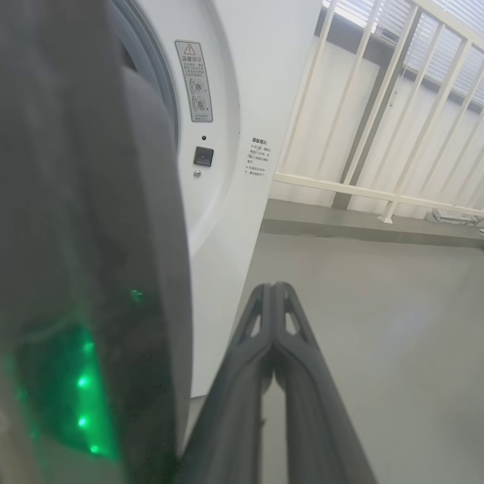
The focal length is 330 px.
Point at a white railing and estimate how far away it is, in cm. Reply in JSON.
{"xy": [461, 177], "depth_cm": 170.6}
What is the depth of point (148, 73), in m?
0.324
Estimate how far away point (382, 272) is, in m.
1.340
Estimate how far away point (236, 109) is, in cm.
37.3
